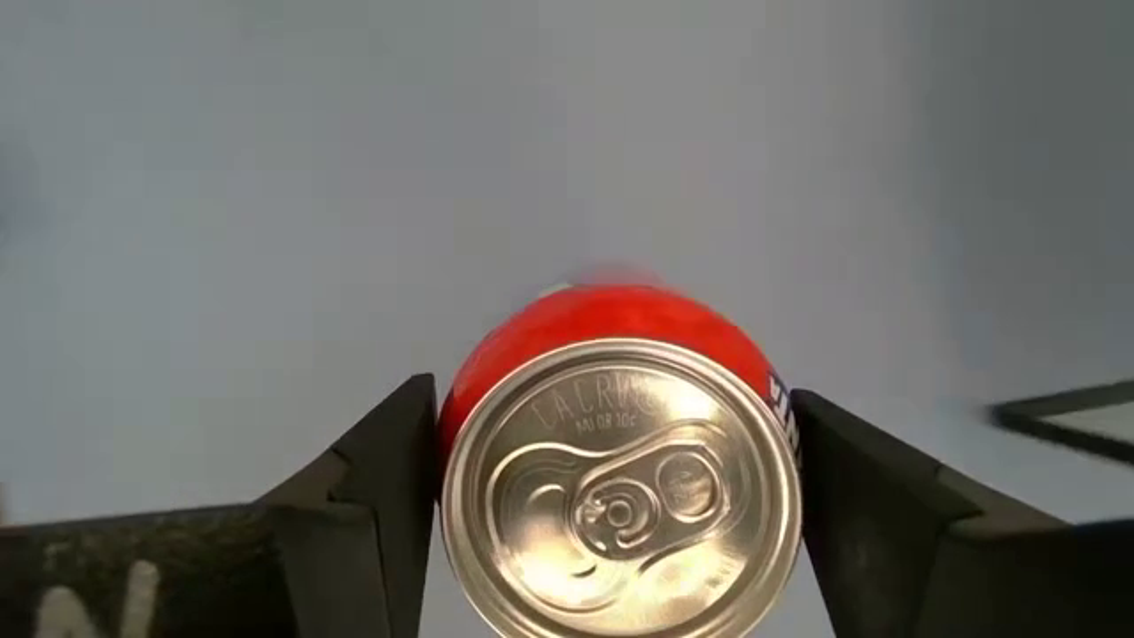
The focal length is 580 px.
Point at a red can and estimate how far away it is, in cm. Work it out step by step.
Location: (624, 507)
Endpoints: (447, 460), (794, 460)
Size in pixels = 794 - 447 = 347 px
Actual size ≈ 5.2 cm
Depth = focal length × actual size / size in pixels = 580 × 5.2 / 347 = 8.7 cm
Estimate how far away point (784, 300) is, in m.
0.282
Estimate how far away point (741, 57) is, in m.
0.281
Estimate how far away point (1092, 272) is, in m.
0.280
